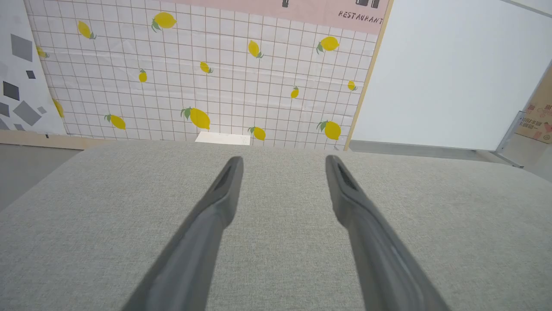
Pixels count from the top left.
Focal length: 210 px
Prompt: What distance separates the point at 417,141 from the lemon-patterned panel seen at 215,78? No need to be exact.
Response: 118 centimeters

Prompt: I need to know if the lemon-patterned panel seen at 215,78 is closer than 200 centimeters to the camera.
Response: yes

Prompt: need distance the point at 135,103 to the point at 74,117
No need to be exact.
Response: 28 centimeters

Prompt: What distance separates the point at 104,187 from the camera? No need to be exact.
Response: 29 centimeters

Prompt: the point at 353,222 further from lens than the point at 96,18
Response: no

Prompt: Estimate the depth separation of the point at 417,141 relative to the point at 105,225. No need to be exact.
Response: 100 centimeters

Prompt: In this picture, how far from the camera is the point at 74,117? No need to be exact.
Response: 86 centimeters

